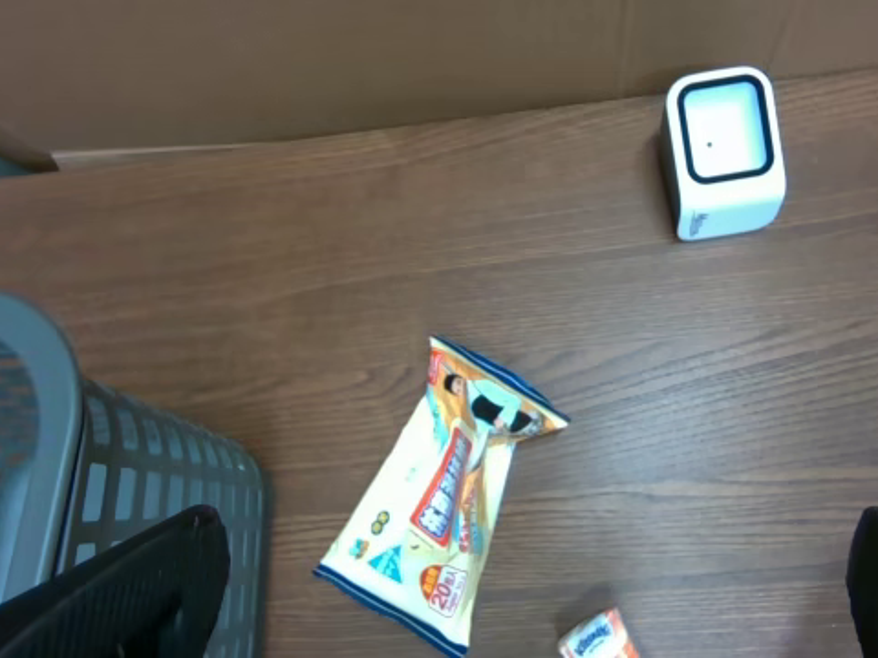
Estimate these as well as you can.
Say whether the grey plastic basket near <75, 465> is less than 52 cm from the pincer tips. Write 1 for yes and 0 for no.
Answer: 1
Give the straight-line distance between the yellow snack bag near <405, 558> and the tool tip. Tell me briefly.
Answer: Measured from the fingertips, the yellow snack bag near <405, 558> is 40.5 cm away.
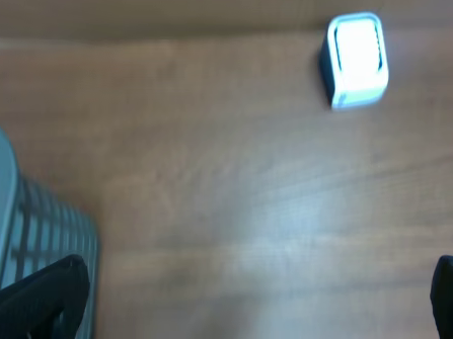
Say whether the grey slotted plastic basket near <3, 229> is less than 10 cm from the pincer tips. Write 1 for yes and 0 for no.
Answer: 0
